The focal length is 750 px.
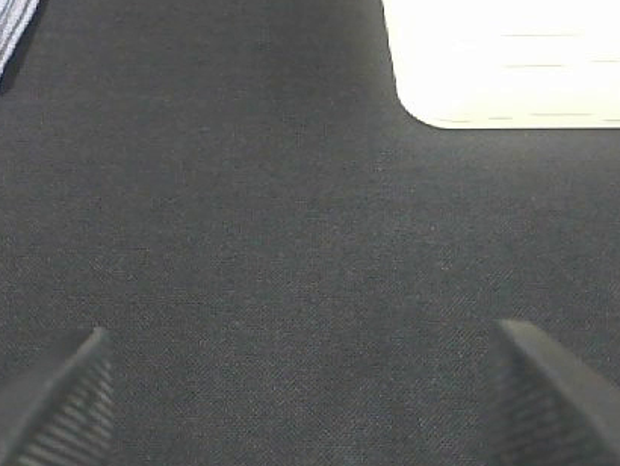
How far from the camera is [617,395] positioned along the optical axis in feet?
0.31

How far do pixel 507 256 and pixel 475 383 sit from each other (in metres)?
0.08

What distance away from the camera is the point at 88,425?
106 mm

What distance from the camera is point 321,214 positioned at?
1.431 ft

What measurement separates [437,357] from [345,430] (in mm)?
61

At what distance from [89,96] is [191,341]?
7.52 inches

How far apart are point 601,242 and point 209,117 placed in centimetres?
24.5

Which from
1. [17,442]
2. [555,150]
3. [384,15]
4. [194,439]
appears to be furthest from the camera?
[384,15]

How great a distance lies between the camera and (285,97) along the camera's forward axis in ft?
1.60

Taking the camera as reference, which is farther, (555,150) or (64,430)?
(555,150)

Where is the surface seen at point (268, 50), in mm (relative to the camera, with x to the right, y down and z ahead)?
(-29, -126, 513)

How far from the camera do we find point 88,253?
1.365 ft

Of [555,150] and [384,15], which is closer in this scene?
[555,150]

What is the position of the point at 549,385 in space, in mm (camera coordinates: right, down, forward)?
(30, 19, 98)

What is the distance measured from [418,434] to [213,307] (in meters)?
0.12

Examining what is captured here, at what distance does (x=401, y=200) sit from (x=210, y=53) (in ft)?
0.57

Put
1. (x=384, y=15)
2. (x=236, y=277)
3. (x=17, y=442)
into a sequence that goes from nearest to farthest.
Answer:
(x=17, y=442), (x=236, y=277), (x=384, y=15)

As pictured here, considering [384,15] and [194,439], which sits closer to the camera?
[194,439]

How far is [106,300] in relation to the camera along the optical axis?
400 millimetres

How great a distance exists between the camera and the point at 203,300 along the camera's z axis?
0.40m

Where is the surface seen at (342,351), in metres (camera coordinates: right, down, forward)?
(0.016, 0.060, 0.388)

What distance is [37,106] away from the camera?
1.568ft

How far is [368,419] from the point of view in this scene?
1.209ft
